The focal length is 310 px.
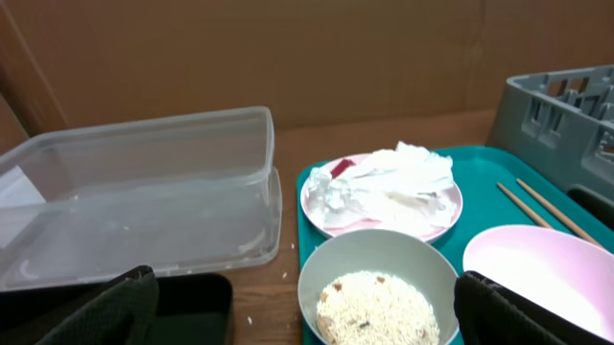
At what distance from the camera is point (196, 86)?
22.63 inches

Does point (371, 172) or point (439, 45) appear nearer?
point (371, 172)

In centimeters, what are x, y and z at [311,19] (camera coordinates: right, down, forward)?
(0.5, -25.8, 51.9)

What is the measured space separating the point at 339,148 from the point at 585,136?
0.31 metres

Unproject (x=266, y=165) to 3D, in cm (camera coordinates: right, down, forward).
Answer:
(-3.9, -0.8, 28.9)

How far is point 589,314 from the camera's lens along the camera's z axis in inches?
9.20

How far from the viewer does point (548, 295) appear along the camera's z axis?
25.3 cm

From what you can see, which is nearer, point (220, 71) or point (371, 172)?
point (371, 172)

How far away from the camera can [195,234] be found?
306mm

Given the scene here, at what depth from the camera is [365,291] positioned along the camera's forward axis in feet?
0.87

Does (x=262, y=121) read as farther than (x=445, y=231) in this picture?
Yes

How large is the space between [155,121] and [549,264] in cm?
46.2

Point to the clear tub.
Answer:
[145,193]

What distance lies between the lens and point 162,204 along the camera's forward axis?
0.28m

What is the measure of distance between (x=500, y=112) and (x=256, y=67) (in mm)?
401

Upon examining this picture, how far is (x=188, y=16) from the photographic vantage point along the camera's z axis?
0.51 m

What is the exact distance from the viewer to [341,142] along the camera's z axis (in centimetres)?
54.7

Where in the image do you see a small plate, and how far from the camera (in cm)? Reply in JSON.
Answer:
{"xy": [537, 273], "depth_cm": 26.6}

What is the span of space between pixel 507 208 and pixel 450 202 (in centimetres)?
6.5
